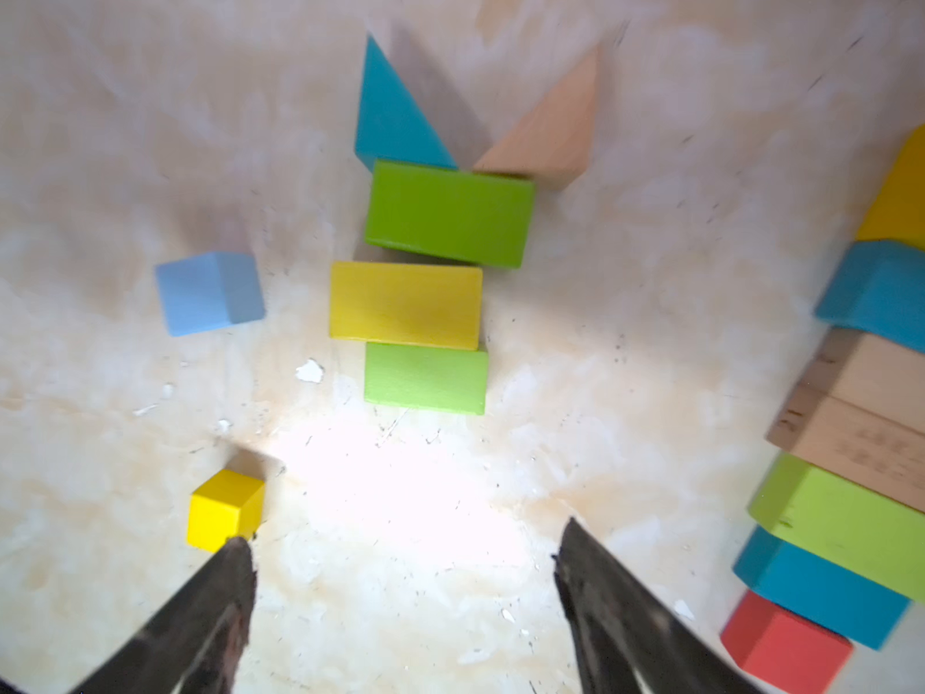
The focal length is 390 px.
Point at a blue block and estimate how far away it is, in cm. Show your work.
Pixel: (821, 591)
Opposite edges: (805, 617), (832, 562)
Size in pixels = √((832 - 805)² + (617 - 562)²) = 61 px
Actual size ≈ 2.3 cm
Distance = focal length × actual size / size in pixels = 390 × 2.3 / 61 = 14.7 cm
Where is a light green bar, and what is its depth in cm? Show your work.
Pixel: (413, 377)
Opposite edges: (365, 373), (486, 383)
Size in pixels = √((486 - 365)² + (383 - 373)²) = 121 px
Actual size ≈ 5.0 cm
Distance = focal length × actual size / size in pixels = 390 × 5.0 / 121 = 16.1 cm
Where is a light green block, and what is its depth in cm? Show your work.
Pixel: (459, 215)
Opposite edges: (370, 203), (528, 225)
Size in pixels = √((528 - 370)² + (225 - 203)²) = 160 px
Actual size ≈ 5.9 cm
Distance = focal length × actual size / size in pixels = 390 × 5.9 / 160 = 14.4 cm
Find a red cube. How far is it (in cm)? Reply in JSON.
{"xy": [779, 646], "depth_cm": 15.7}
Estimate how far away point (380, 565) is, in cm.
19.8
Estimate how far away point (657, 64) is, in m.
0.155
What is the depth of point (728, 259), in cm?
15.8
